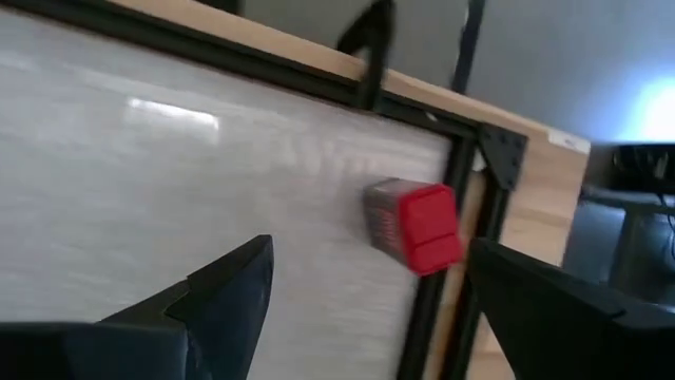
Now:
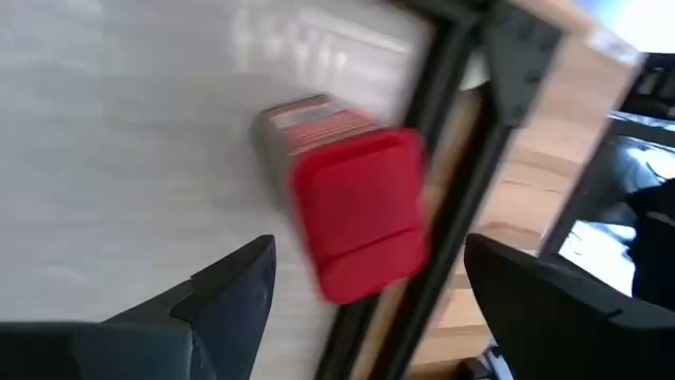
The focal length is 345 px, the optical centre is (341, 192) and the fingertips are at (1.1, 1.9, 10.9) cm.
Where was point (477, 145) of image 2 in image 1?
[488, 203]
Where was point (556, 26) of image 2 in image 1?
[521, 134]
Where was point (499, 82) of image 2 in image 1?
[493, 166]
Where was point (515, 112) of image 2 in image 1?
[507, 182]
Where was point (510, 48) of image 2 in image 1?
[496, 147]
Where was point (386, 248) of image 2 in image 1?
[442, 238]
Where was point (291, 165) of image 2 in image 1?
[398, 201]
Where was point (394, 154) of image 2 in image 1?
[443, 194]
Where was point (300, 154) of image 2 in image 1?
[398, 195]
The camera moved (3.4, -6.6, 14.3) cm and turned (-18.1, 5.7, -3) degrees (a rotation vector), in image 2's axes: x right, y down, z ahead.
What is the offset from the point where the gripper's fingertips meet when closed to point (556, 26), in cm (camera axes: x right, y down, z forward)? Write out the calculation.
Match in image 1: (521, 134)
Lens distortion: small
With the camera's turn undone = (521, 134) rotated by (18.1, -5.7, 3) degrees = (501, 27)
Disparity in x = 501 - 556 = -55 px
Pixels from centre = 501 - 341 = 160 px
Depth = (focal length * move right - pixels from centre * move ahead) / disparity = (345 * 3.4 - 160 * 14.3) / (-55) = (1173 - 2288) / (-55) = -1115 / (-55) = 20.3 cm
Right of the camera ≈ 12.8 cm
Down from the camera ≈ -9.9 cm
From the fingertips = (right, down, depth) - fingertips = (12.8, -9.9, 20.3) - (1.1, 1.9, 10.9) = (11.7, -11.8, 9.4) cm
Between the fingers? no
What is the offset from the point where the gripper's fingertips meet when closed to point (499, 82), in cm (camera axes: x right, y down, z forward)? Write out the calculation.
Match in image 1: (493, 166)
Lens distortion: small
With the camera's turn undone = (493, 166) rotated by (18.1, -5.7, 3) degrees = (467, 61)
Disparity in x = 467 - 499 = -32 px
Pixels from centre = 467 - 341 = 126 px
Depth = (focal length * move right - pixels from centre * move ahead) / disparity = (345 * 3.4 - 126 * 14.3) / (-32) = (1173 - 1801.8) / (-32) = -628.8 / (-32) = 19.6 cm
Right of the camera = (x - centre x) * depth / focal length = (499 - 341) * 19.6 / 345 = 9.0 cm
Down from the camera = (y - centre y) * depth / focal length = (82 - 192) * 19.6 / 345 = -6.2 cm
From the fingertips = (right, down, depth) - fingertips = (9.0, -6.2, 19.6) - (1.1, 1.9, 10.9) = (7.9, -8.1, 8.7) cm
Between the fingers? no
